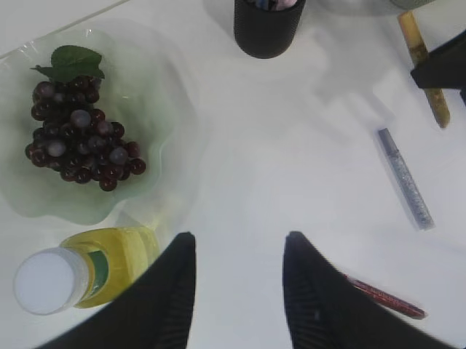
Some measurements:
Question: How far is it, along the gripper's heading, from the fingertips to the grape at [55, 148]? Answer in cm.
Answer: around 24.2 centimeters

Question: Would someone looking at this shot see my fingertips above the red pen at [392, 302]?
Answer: yes

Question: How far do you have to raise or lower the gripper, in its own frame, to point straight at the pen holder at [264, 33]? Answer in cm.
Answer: 6.4 centimeters up

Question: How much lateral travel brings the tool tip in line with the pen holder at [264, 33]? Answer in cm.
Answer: 3.1 centimeters to the right

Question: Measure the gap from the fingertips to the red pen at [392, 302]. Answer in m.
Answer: around 0.362 meters

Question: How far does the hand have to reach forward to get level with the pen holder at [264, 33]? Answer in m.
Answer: around 0.335 meters

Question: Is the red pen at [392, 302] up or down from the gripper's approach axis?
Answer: down

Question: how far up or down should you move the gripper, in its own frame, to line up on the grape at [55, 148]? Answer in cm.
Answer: 4.4 centimeters down

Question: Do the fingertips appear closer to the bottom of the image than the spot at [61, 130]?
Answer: yes

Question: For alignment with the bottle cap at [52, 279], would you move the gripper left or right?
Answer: left

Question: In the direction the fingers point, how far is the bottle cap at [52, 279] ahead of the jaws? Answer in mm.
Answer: around 80 millimeters

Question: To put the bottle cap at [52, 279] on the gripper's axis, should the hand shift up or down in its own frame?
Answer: down

